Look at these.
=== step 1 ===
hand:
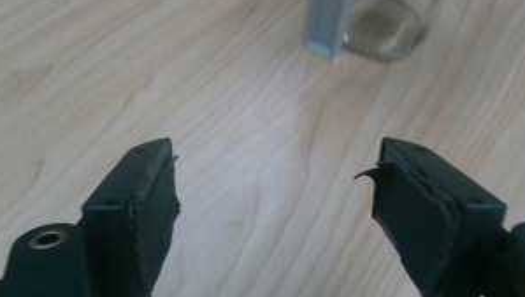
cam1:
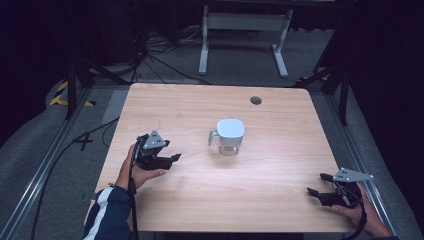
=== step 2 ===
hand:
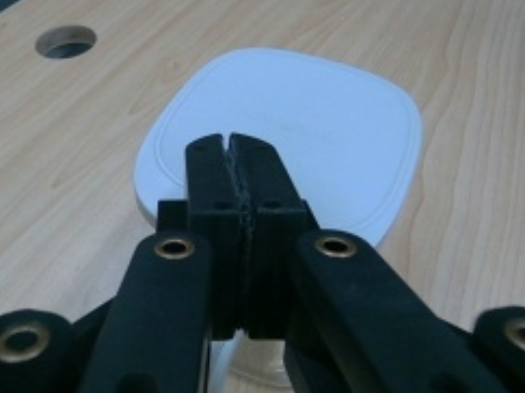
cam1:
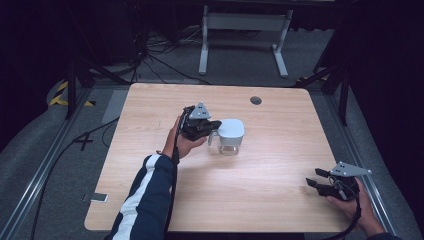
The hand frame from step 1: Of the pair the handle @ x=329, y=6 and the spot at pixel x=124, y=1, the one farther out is the spot at pixel x=124, y=1.
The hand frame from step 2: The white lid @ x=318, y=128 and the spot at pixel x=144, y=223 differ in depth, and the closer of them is the white lid @ x=318, y=128.
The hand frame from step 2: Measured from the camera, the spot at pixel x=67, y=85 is 32.4cm away.
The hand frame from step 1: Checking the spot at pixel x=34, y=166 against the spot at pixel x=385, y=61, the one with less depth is the spot at pixel x=34, y=166.
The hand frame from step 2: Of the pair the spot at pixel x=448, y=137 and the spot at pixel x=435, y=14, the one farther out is the spot at pixel x=435, y=14.
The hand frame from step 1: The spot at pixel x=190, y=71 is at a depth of 24.1cm.
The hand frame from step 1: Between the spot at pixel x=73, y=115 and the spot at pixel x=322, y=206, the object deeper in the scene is the spot at pixel x=73, y=115.
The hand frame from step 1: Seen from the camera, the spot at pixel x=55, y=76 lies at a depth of 24.1cm.
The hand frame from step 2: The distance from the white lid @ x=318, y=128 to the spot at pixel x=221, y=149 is 3.3cm.
